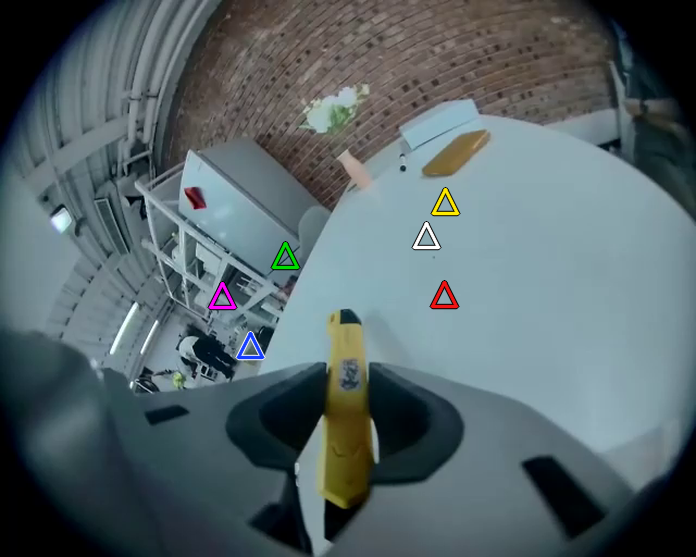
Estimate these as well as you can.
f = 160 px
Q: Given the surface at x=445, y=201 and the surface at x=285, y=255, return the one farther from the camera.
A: Looks like the surface at x=285, y=255.
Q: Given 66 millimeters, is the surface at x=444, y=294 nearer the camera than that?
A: no
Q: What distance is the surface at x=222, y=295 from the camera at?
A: Roughly 1693 millimeters from the viewpoint.
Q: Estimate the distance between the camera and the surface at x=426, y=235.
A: It's 190 millimeters away.
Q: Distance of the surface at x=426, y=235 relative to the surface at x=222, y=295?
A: Roughly 2229 millimeters in a straight line.
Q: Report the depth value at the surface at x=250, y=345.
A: The depth is 1936 millimeters.
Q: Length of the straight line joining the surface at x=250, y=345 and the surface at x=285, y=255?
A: The distance is about 1642 millimeters.
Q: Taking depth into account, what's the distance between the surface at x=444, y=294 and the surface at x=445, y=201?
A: I'd say 148 millimeters.
